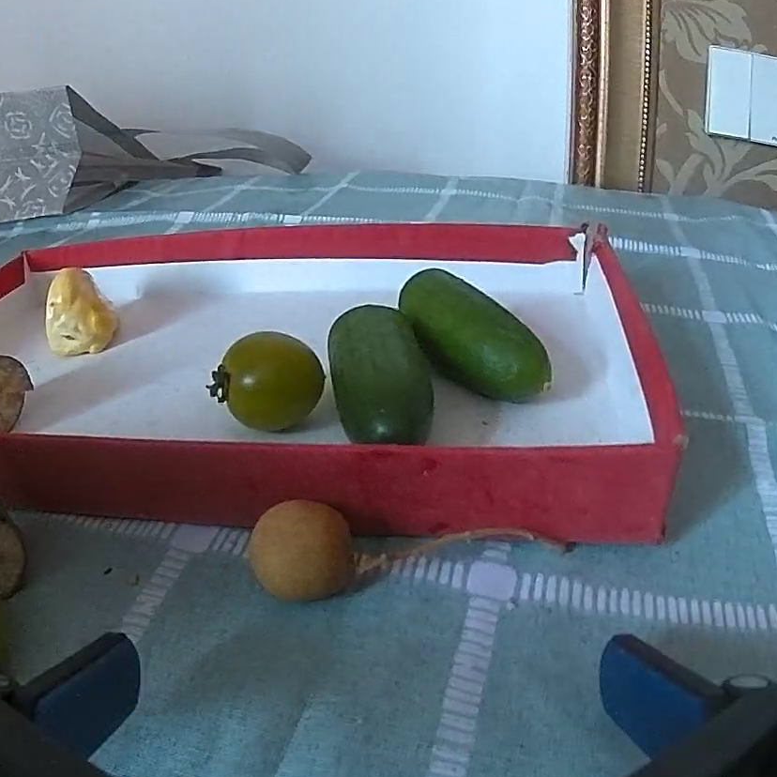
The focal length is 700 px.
[request] If a scanner moves across this frame left to right, which of the brown longan or the pale yellow fruit near x=79, y=314 gets scanned earlier?
[reply] The pale yellow fruit.
[request] Which has fewer pixel columns between it and the image's right edge: the pale yellow fruit near x=79, y=314 or the brown longan?
[reply] The brown longan.
[request] Should a rope on the red tray near x=239, y=476 be pulled leftwards to centre it in the frame?
[reply] No.
[request] Which direction should the brown longan be pushed, toward the camera or away from the camera, so it ends up the same distance from the lens as the pale yellow fruit near x=79, y=314?
[reply] Away from the camera.
